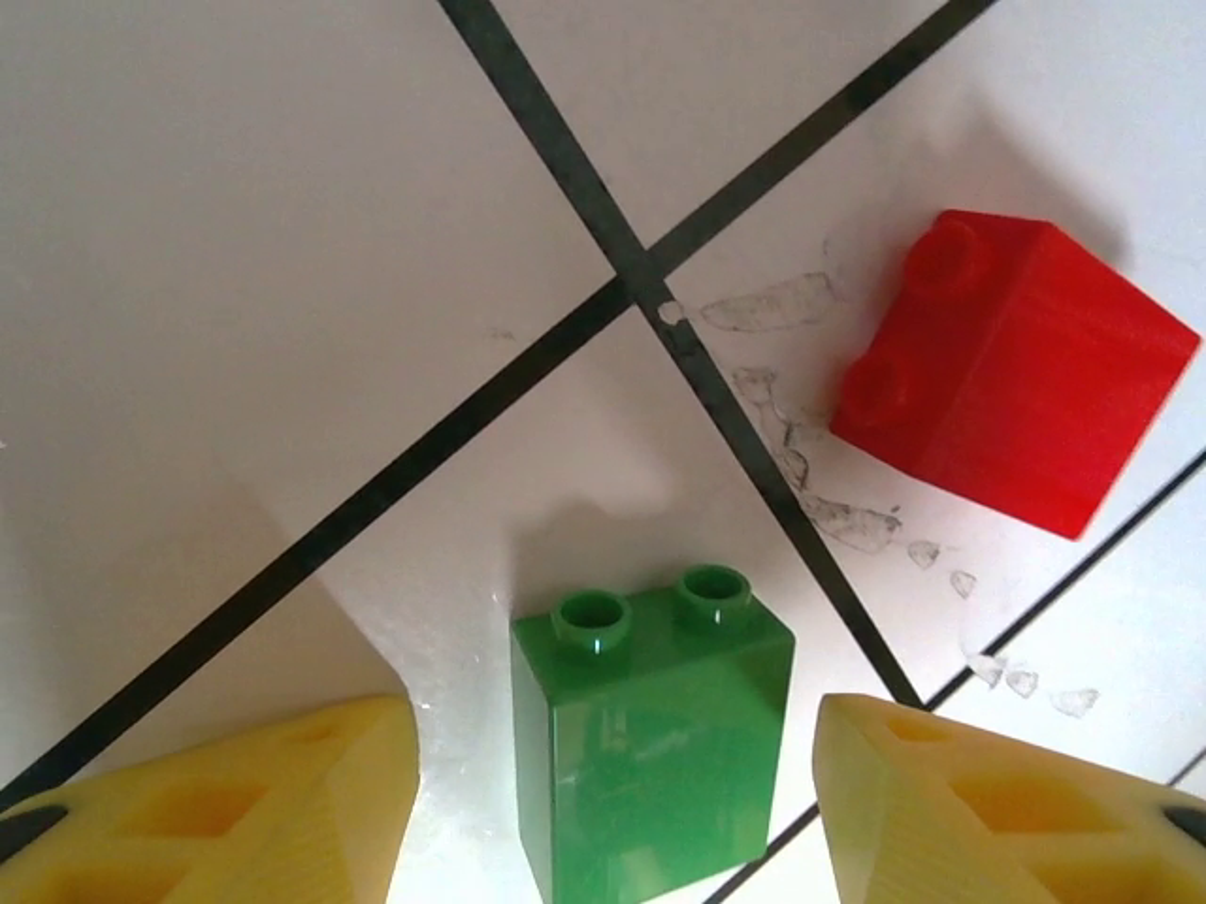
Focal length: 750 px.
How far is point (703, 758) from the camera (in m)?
0.090
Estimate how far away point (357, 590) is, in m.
0.082
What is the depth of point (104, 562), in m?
0.071
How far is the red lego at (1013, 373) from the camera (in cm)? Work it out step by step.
Physical size: about 3.1 cm
Edges: (953, 490), (1080, 247)
Apparent size = sqrt((1080 - 953)^2 + (490 - 247)^2) = 274 px
Distance = focal length * physical size / apparent size = 750 * 3.1 / 274 = 8.5 cm
